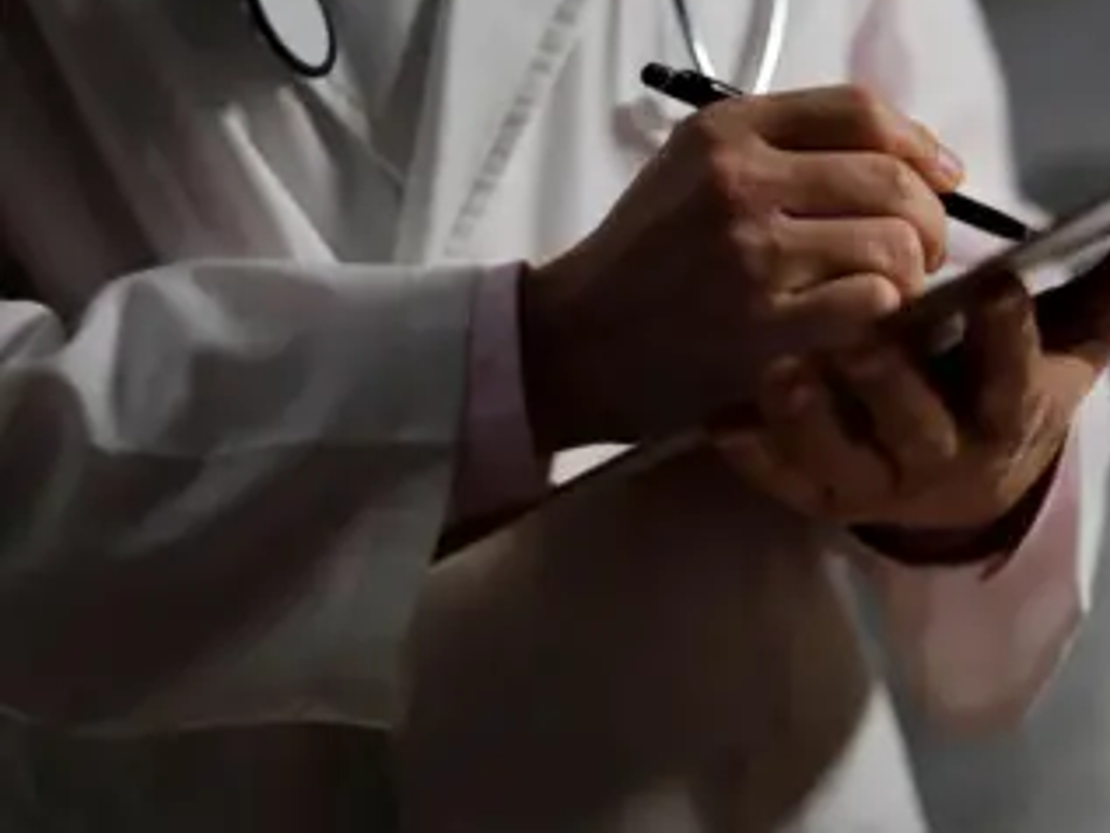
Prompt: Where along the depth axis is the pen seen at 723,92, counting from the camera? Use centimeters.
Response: The pen seen at 723,92 sits about 99.8 centimeters away.

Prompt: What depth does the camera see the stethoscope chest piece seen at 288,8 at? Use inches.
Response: Roughly 38.5 inches from the viewpoint.

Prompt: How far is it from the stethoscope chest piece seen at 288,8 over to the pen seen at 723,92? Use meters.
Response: 0.118 meters or so.

